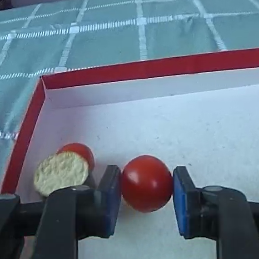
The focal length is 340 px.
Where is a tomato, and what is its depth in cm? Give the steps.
Position in the image: (146, 183)
Opposite edges: (139, 155), (153, 211)
Size in pixels = √((153 − 139)² + (211 − 155)²) = 58 px
Physical size ≈ 2.6 cm
Depth = focal length × physical size ÷ size in pixels = 340 × 2.6 ÷ 58 = 15.2 cm
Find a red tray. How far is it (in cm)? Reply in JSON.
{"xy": [31, 117], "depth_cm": 24.8}
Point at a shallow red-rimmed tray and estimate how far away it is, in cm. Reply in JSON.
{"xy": [204, 65], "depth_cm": 29.2}
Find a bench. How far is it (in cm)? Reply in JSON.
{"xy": [158, 17], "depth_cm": 45.7}
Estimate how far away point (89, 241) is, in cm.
18.2
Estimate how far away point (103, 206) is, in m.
0.102
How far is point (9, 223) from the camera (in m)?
0.083
